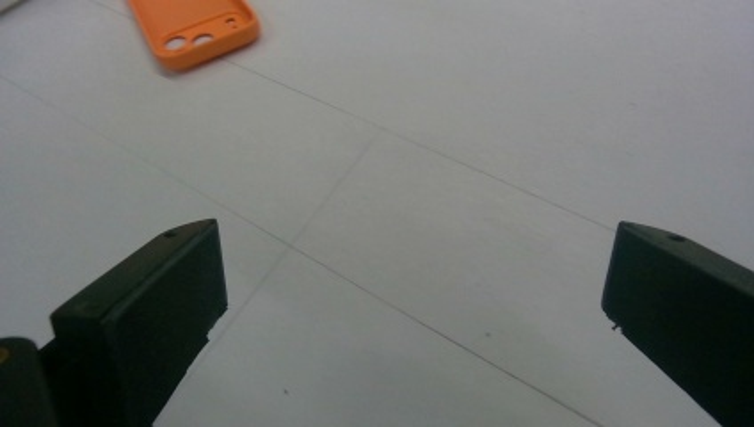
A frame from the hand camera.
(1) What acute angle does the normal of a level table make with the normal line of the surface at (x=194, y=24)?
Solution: 1°
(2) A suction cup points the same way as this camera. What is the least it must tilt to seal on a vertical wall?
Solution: 60°
